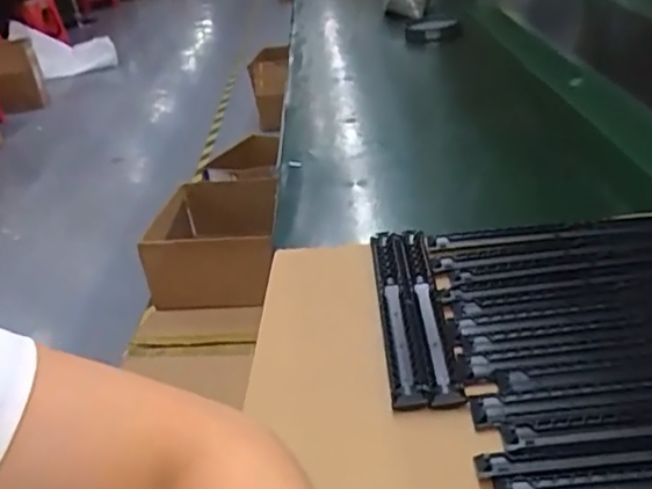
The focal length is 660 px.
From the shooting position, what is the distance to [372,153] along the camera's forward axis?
2215 millimetres

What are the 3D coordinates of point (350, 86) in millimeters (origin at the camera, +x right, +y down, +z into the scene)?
(83, -528, 2188)

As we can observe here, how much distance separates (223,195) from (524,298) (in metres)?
1.16

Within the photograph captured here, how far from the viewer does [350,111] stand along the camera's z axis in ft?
7.36

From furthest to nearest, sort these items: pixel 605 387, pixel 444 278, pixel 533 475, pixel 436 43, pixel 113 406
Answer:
pixel 436 43, pixel 444 278, pixel 605 387, pixel 533 475, pixel 113 406

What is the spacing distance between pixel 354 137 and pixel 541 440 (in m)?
1.93

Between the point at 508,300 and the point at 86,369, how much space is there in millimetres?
365

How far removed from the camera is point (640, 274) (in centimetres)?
53.6

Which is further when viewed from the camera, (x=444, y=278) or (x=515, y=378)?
(x=444, y=278)

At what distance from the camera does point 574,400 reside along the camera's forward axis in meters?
0.43

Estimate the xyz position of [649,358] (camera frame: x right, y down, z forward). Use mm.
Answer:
(222, 78, 450)

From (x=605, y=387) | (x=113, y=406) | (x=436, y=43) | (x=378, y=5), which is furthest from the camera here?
(x=378, y=5)

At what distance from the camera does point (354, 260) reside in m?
0.63

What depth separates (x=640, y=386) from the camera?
430 mm

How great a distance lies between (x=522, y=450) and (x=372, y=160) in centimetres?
189.2

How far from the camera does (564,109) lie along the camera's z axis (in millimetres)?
1044

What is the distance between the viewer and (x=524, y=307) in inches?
20.43

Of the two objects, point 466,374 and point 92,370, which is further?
point 466,374

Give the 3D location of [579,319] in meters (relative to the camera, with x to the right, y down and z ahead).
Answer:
(0.193, 0.057, 0.498)

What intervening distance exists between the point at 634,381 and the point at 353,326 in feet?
0.90

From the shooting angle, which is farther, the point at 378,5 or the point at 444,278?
the point at 378,5

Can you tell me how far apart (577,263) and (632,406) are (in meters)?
0.17

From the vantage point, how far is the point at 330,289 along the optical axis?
2.113 feet
